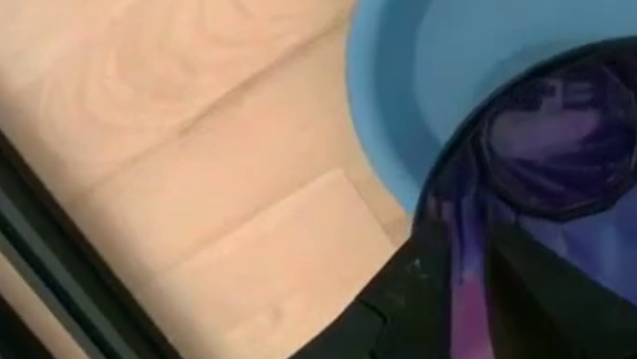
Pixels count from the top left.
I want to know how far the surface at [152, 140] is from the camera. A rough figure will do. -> The depth is 26 centimeters.
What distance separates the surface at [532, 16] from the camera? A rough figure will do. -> Depth: 20 centimeters.
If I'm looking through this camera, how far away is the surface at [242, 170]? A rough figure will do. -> Roughly 25 centimeters.
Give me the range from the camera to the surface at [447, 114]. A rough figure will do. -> 22 centimeters from the camera.
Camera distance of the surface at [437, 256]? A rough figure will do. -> Somewhere near 9 centimeters.
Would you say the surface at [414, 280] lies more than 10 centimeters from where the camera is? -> No.
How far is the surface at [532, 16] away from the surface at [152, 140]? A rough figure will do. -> Roughly 15 centimeters in a straight line.
